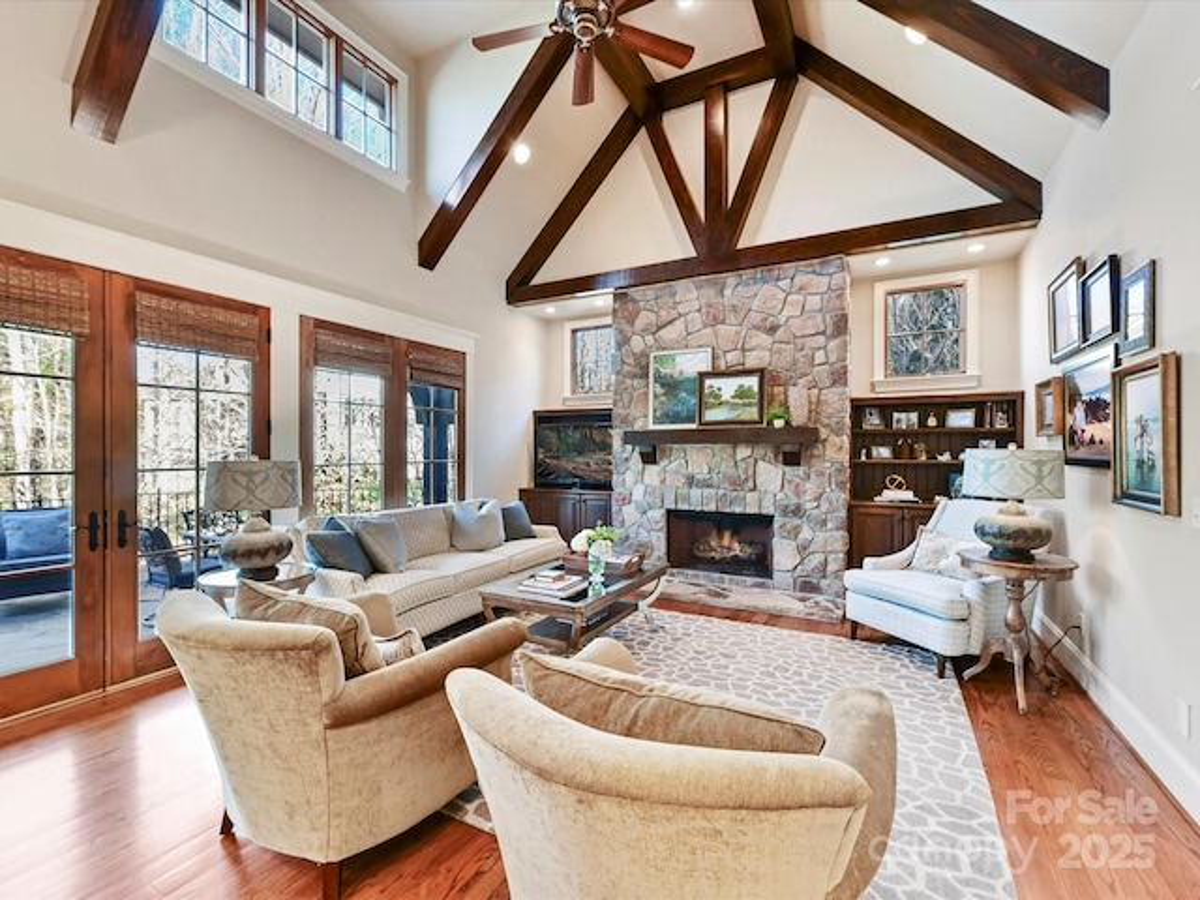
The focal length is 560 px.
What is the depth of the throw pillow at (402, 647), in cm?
210.2
